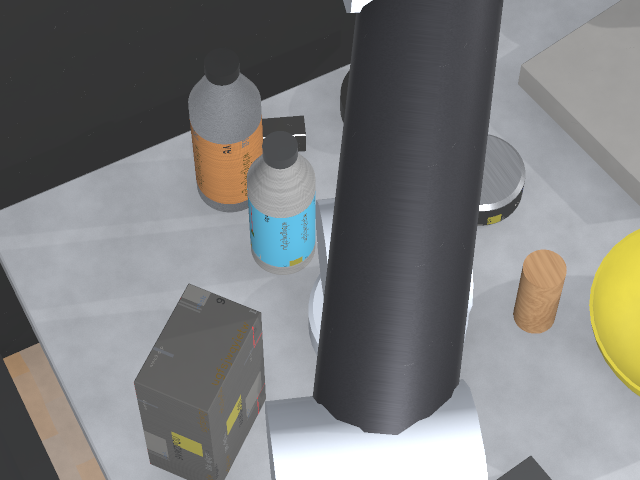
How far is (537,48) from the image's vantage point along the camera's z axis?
1.749 meters

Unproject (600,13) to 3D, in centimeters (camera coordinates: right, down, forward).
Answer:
(27.3, -22.0, 173.0)

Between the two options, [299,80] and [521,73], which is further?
[299,80]

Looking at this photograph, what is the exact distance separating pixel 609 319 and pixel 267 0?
23.57 inches

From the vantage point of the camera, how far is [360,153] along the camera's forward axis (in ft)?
3.276

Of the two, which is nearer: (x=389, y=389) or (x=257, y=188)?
(x=389, y=389)

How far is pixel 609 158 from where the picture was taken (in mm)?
1655

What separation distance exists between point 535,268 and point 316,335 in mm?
199

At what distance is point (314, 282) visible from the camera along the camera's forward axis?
1.616m

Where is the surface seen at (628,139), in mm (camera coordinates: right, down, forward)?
(287, -94, 1655)

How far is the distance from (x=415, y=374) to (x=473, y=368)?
0.589 m

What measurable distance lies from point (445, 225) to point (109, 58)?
976mm

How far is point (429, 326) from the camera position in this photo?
993 millimetres

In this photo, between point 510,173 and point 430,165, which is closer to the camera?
point 430,165

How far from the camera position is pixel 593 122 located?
1.665 m

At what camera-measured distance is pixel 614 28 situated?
1720mm

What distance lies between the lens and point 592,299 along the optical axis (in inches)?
60.30

